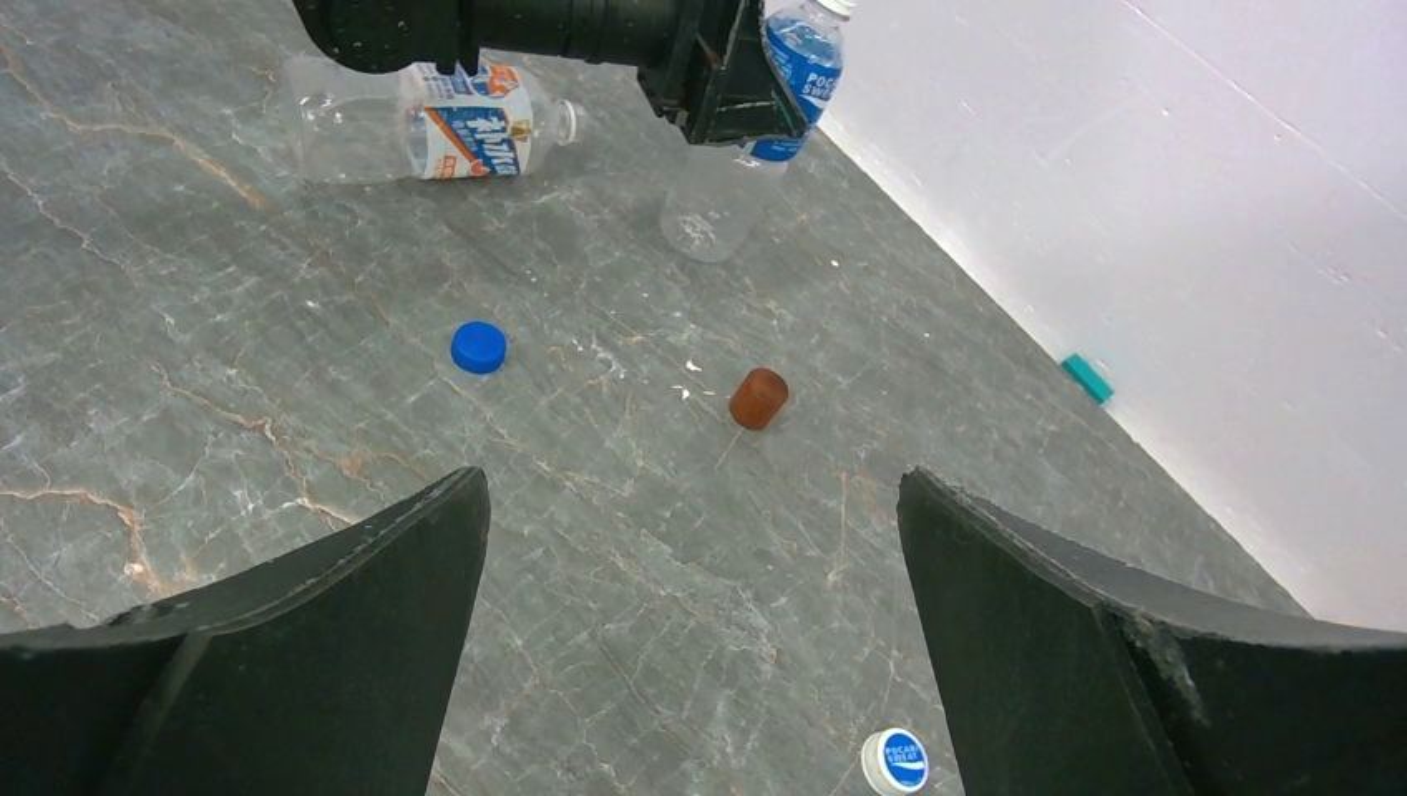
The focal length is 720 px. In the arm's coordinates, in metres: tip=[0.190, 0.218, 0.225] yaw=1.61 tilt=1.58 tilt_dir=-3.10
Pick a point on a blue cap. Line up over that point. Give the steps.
Blue cap: at (478, 345)
Spot straight below the gripper: (510, 739)
Error right in the image ≈ -0.055 m
Error up in the image ≈ 0.198 m
Image right, in the arm's axes = (cos(yaw), sin(yaw)) = (cos(1.61), sin(1.61)) = (-0.039, 0.999)
Image up, in the arm's axes = (-sin(yaw), cos(yaw)) = (-0.999, -0.039)
Move = error right · image right + error up · image up = -0.055 · (-0.039, 0.999) + 0.198 · (-0.999, -0.039) = (-0.196, -0.063) m
Goal = tip + move = (0.190, 0.218) + (-0.196, -0.063) = (-0.006, 0.155) m
Distance to move = √((-0.196)² + (-0.063)²) = 0.206 m
Already lined up (within 0.02 m)? 0.206 ≥ 0.02, so no
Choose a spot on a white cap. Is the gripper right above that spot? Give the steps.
White cap: at (896, 762)
Spot straight below the gripper: (510, 739)
Error right in the image ≈ 0.184 m
Error up in the image ≈ 0.004 m
Image right, in the arm's axes = (cos(yaw), sin(yaw)) = (cos(1.61), sin(1.61)) = (-0.039, 0.999)
Image up, in the arm's axes = (-sin(yaw), cos(yaw)) = (-0.999, -0.039)
Move = error right · image right + error up · image up = 0.184 · (-0.039, 0.999) + 0.004 · (-0.999, -0.039) = (-0.011, 0.184) m
Goal = tip + move = (0.190, 0.218) + (-0.011, 0.184) = (0.179, 0.402) m
Distance to move = √((-0.011)² + 0.184²) = 0.184 m
Lined up (within 0.02 m)? 0.184 ≥ 0.02, so no
